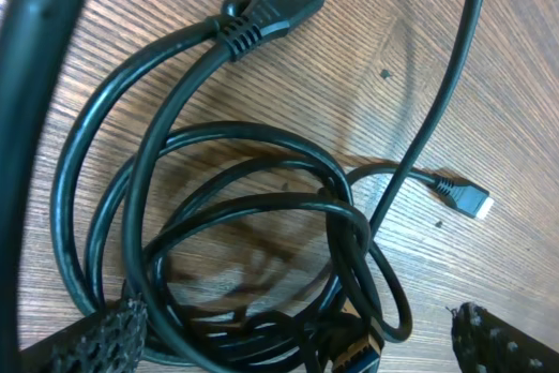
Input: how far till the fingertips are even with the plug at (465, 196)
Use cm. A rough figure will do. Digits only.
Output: 13
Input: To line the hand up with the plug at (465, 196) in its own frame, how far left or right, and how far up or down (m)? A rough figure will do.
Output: 0.10 to the right; 0.03 down
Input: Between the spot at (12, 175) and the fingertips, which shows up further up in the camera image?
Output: the spot at (12, 175)
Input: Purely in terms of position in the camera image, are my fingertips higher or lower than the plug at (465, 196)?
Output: lower
